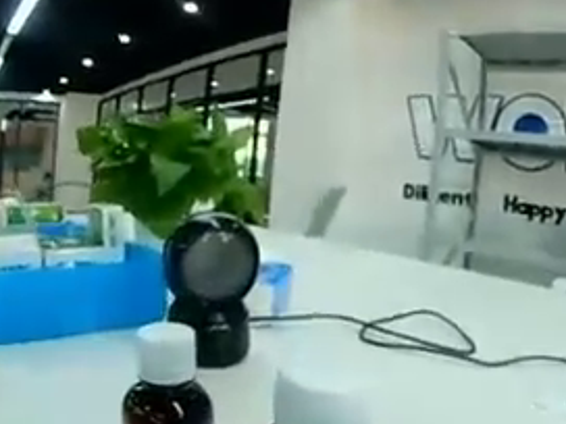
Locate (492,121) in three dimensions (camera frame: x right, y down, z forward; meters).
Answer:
(1.276, -0.588, 2.473)

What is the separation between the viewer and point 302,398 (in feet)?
0.378

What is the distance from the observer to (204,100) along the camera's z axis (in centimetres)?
542.8

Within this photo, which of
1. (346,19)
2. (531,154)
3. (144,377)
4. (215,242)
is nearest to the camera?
(144,377)

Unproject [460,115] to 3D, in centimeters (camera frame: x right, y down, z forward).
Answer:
(106.1, -60.6, 247.2)

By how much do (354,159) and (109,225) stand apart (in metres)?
2.822

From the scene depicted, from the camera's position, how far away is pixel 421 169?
2850 millimetres

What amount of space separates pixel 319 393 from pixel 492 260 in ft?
8.444

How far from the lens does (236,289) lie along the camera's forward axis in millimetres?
394

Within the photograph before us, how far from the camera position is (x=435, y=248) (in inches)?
99.45

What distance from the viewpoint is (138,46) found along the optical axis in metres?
5.387

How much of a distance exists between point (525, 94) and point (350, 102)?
1.258 meters

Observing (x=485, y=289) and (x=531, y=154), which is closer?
(x=485, y=289)

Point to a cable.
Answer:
(523, 358)

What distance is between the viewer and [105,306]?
0.439m

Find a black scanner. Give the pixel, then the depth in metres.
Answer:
(211, 285), 0.385 metres

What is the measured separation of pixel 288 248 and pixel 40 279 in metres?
0.732

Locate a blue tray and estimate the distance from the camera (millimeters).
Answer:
[59,294], 402 millimeters

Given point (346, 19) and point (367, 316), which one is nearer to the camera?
point (367, 316)

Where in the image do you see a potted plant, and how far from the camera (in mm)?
[173, 165], 712 mm

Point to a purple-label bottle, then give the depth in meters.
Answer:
(169,418), 0.183 meters

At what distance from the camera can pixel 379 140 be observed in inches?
121.14
